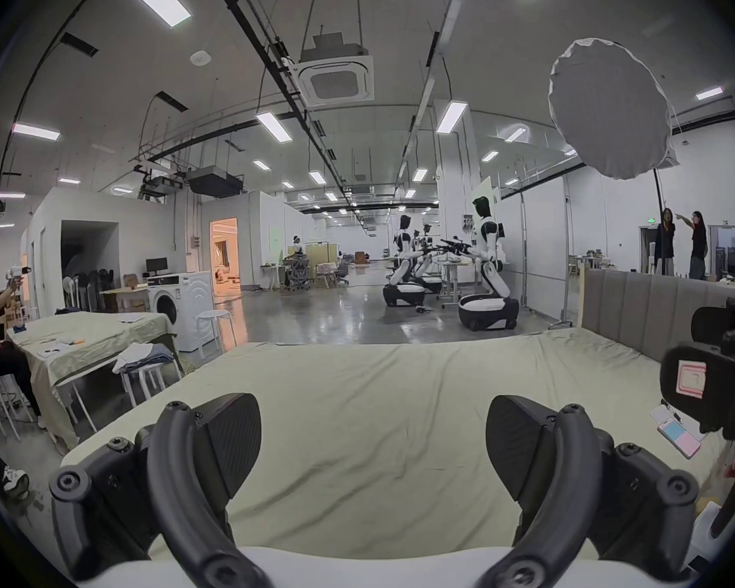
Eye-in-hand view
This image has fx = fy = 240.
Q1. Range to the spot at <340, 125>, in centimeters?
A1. 654.5 cm

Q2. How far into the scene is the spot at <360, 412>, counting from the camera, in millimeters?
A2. 638 mm

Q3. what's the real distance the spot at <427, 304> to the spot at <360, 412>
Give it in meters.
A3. 3.784 m

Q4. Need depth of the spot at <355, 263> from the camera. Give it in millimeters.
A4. 8463 mm

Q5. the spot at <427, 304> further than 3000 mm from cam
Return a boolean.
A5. true

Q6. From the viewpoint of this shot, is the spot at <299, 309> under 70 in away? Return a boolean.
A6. false

